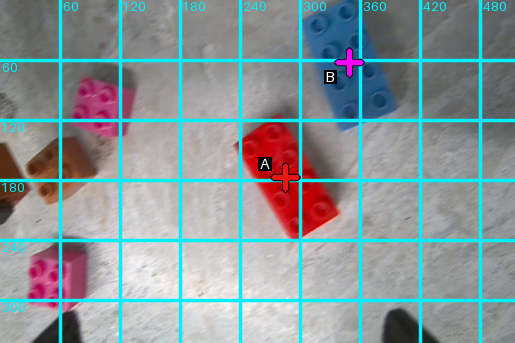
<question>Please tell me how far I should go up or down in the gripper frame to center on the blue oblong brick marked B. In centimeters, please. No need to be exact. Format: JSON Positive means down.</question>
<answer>{"down_cm": -3}</answer>
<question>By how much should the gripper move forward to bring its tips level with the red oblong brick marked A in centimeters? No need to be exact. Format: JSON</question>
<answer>{"estimate_cm": 10}</answer>
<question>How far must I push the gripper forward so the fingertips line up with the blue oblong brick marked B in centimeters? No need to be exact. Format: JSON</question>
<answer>{"estimate_cm": 12}</answer>
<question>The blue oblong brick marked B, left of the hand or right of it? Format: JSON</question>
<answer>{"estimate": "right"}</answer>
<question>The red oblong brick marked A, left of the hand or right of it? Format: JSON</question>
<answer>{"estimate": "right"}</answer>
